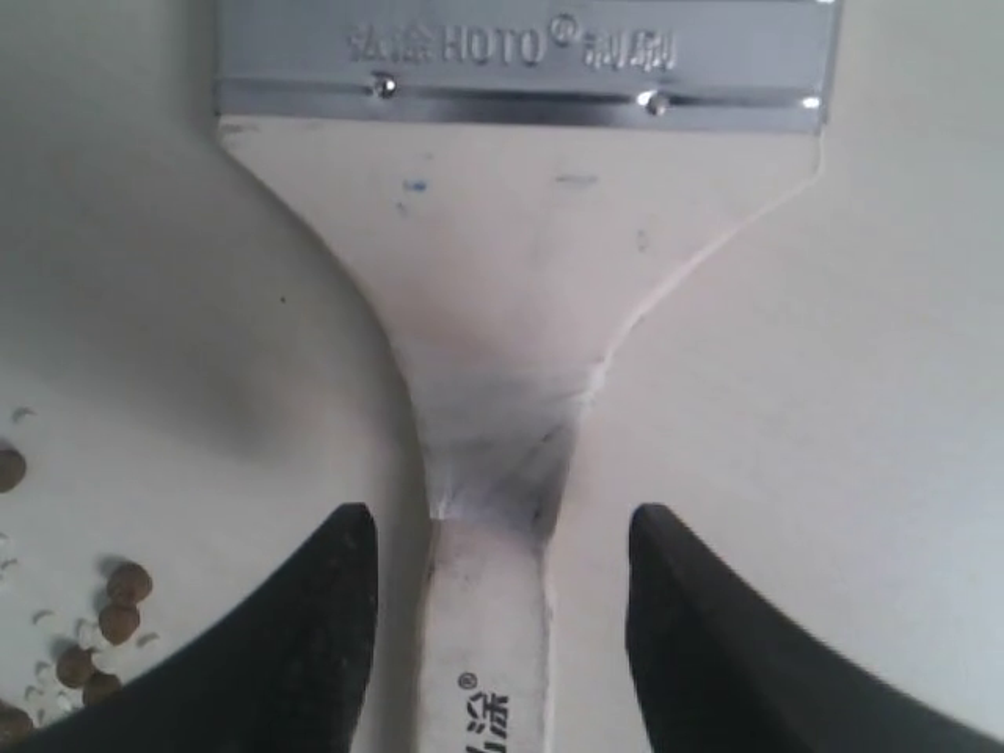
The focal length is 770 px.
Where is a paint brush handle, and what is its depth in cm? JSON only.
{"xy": [487, 631], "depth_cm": 14.0}
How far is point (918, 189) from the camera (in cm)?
13.0
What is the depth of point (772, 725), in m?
0.065
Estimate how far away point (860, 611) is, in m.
0.146
